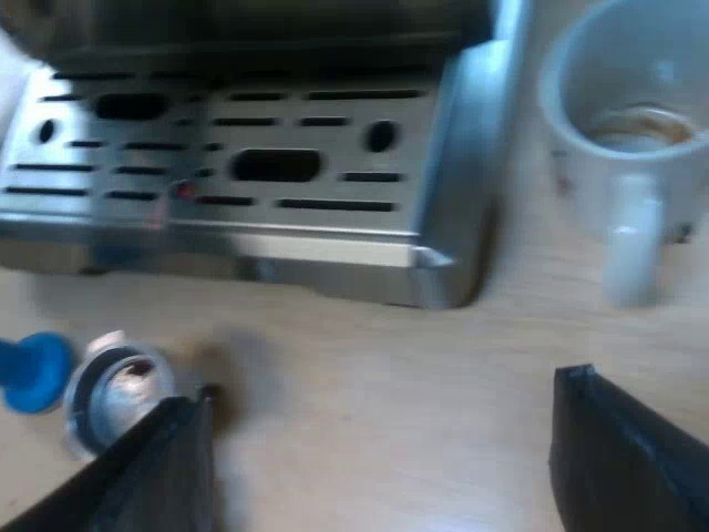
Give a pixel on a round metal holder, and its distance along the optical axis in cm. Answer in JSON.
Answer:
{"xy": [116, 388], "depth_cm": 35.5}

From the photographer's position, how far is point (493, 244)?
0.370 m

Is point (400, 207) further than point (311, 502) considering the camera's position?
No

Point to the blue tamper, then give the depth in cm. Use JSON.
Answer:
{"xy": [33, 371], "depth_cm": 41.8}

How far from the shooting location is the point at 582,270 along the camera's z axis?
350 mm

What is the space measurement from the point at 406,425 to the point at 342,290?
0.078m

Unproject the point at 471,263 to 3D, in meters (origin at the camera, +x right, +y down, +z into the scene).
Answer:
(0.053, -0.008, 0.338)

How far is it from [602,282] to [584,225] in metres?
0.030

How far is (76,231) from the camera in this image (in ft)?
1.289

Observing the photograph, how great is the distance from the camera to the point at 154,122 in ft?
1.309

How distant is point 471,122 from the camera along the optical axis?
13.28 inches

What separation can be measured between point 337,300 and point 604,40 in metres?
0.190

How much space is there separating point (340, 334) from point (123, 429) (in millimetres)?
123

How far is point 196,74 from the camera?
1.318 feet

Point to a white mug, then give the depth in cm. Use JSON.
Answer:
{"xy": [620, 122], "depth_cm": 35.8}

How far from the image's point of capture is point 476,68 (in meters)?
0.346

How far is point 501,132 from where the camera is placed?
0.355 metres

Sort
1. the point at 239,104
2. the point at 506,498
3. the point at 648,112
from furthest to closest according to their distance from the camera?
1. the point at 239,104
2. the point at 648,112
3. the point at 506,498

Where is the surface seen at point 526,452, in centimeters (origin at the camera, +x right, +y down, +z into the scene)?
(7.9, 8.5, 33.0)

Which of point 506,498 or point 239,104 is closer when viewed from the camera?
point 506,498
